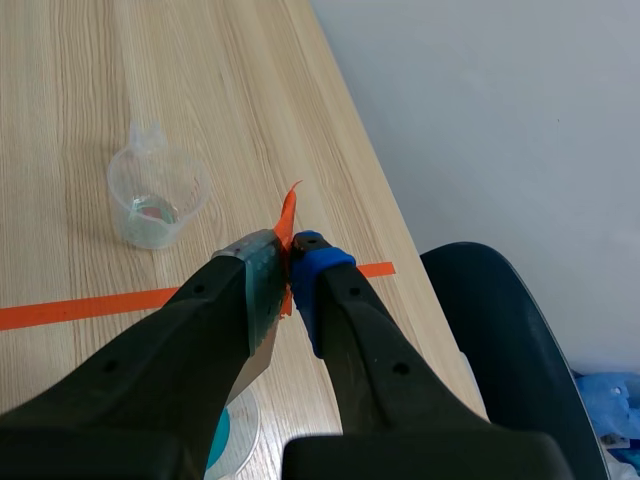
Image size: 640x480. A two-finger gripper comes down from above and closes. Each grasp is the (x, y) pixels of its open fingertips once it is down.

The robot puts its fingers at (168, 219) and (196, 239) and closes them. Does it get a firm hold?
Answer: Yes

